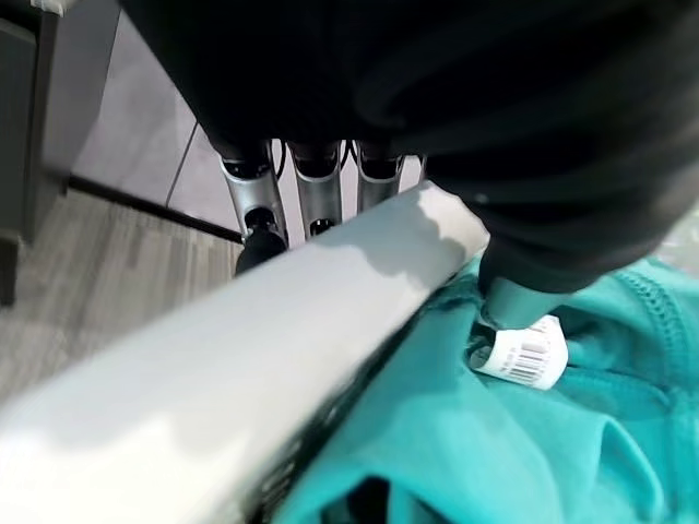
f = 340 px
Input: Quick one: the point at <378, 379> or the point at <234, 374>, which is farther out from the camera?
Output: the point at <378, 379>
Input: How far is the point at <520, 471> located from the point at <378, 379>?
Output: about 1.7 inches
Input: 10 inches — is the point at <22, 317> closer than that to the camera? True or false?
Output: false
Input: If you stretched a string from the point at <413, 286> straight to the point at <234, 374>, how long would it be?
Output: about 2.2 inches
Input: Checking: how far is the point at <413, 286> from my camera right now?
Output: about 4.0 inches
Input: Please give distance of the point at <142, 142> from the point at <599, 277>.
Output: about 40.5 inches
